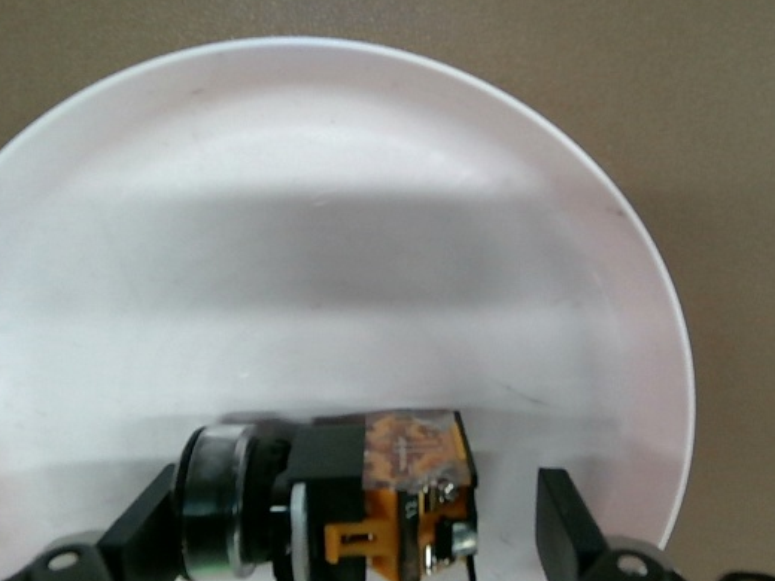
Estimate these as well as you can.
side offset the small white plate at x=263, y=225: Left: 1 in
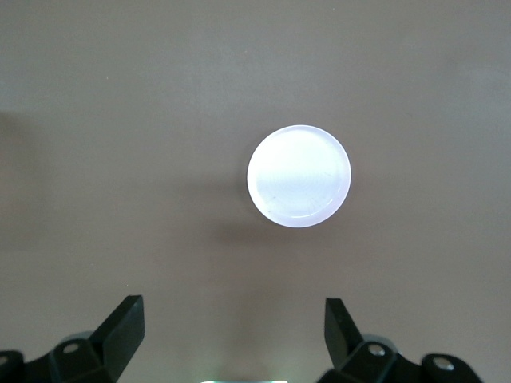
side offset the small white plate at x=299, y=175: Right: 4 in
